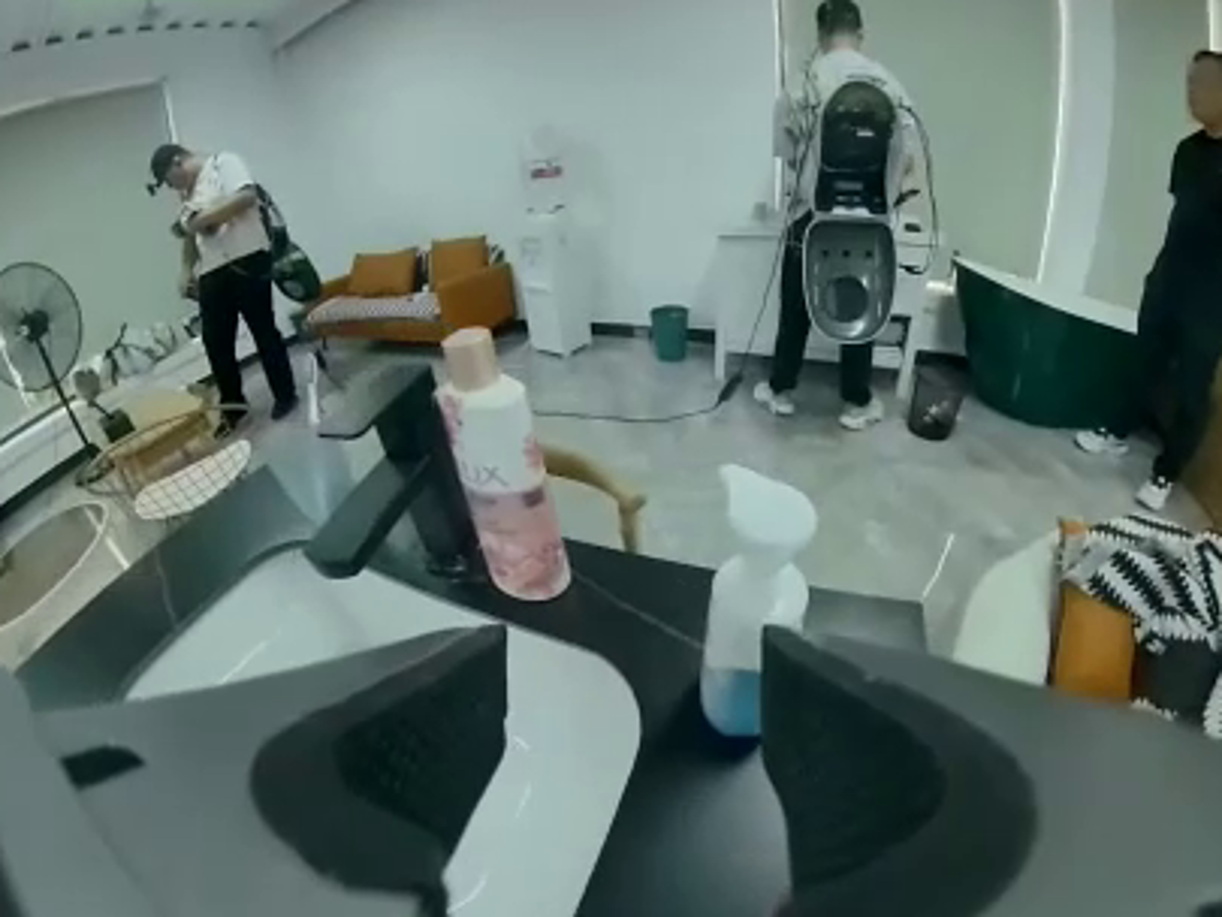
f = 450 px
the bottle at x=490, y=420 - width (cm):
5.7
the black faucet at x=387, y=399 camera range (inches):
11.4
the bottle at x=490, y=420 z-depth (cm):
27.6
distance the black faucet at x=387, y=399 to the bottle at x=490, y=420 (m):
0.081
